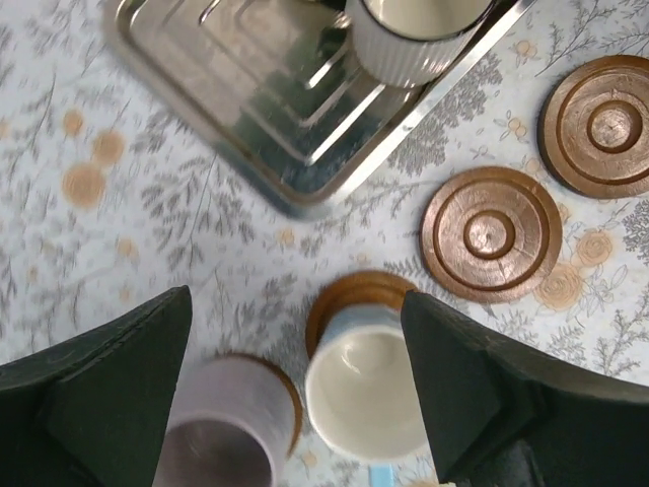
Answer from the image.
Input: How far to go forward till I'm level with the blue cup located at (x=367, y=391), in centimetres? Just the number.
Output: 1.9
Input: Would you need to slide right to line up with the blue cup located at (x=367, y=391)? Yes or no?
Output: yes
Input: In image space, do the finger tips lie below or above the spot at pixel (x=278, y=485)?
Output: above
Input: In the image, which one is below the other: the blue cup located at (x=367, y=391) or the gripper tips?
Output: the blue cup located at (x=367, y=391)
